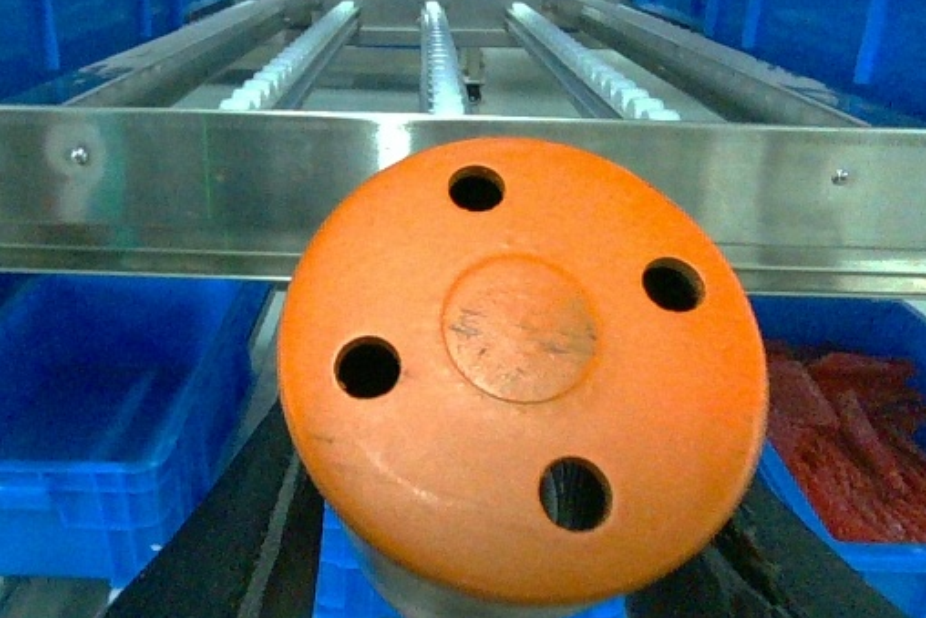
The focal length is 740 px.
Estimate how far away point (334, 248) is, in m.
0.069
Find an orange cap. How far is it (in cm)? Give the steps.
Position in the image: (524, 360)
Edges: (346, 200), (697, 550)
Span in the image = √((697 − 346)² + (550 − 200)²) = 496 px
Actual span ≈ 4.4 cm
Depth = focal length × actual span ÷ span in the image = 740 × 4.4 ÷ 496 = 6.6 cm
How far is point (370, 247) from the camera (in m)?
0.069
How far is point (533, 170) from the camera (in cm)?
7.0
